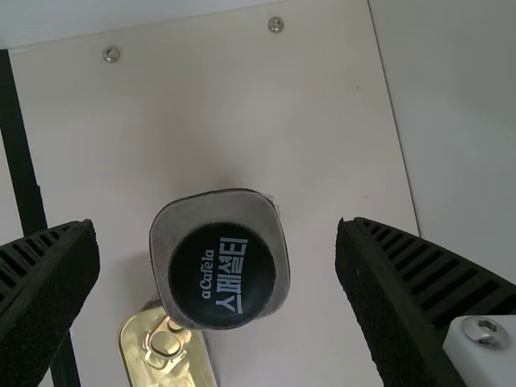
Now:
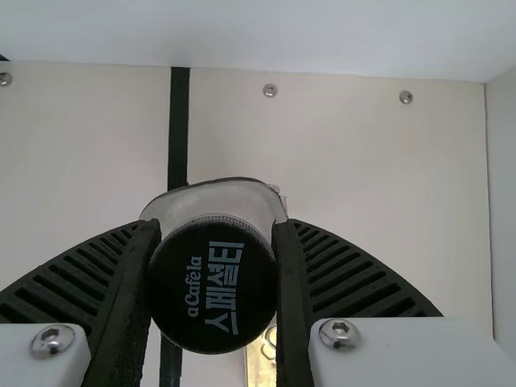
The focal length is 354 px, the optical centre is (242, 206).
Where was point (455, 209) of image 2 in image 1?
[359, 143]
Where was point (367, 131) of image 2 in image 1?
[238, 76]
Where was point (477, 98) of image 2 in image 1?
[360, 8]
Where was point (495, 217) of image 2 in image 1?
[406, 142]
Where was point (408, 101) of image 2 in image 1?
[279, 29]
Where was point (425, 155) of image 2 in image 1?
[311, 89]
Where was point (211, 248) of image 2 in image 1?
moved
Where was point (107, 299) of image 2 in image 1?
on the gripper
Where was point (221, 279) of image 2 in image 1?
moved
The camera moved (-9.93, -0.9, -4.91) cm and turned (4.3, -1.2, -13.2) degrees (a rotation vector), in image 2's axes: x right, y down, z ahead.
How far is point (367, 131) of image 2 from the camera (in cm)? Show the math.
In image 1: (238, 76)
Lens distortion: small
Without the rotation = (238, 76) rotated by (-4.3, 1.2, 13.2) degrees = (271, 108)
Shift in x = 271 - 367 = -96 px
Pixels from centre = 271 - 242 = 29 px
Depth = (focal length * move right - pixels from centre * move ahead) / shift = (354 * (-9.93) - 29 * (-4.91)) / (-96) = (-3515.22 - (-142.39)) / (-96) = -3372.83 / (-96) = 35.1 cm
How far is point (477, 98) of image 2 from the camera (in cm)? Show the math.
In image 1: (360, 8)
Lens distortion: small
Without the rotation = (360, 8) rotated by (-4.3, 1.2, 13.2) degrees = (402, 71)
Shift in x = 402 - 477 = -75 px
Pixels from centre = 402 - 242 = 160 px
Depth = (focal length * move right - pixels from centre * move ahead) / shift = (354 * (-9.93) - 160 * (-4.91)) / (-75) = (-3515.22 - (-785.6)) / (-75) = -2729.62 / (-75) = 36.4 cm
